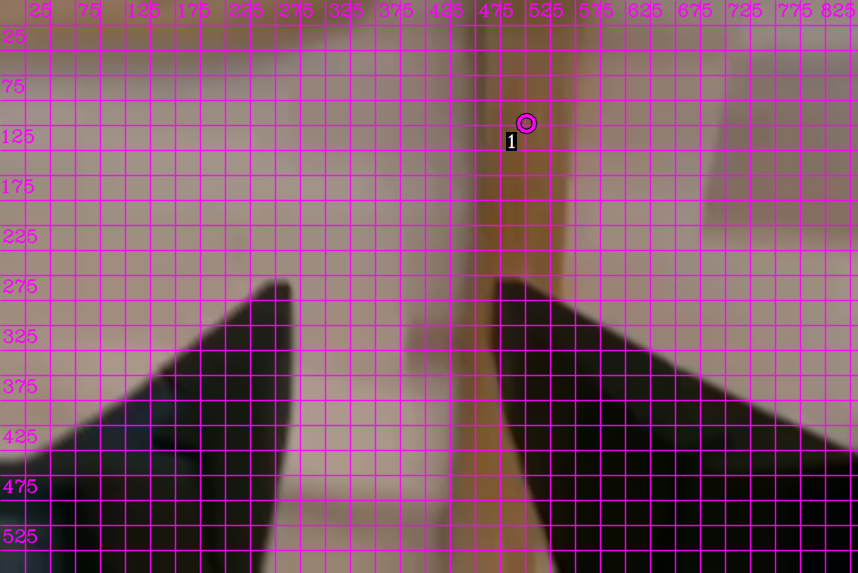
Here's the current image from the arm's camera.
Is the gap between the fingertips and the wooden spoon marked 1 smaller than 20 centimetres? Yes
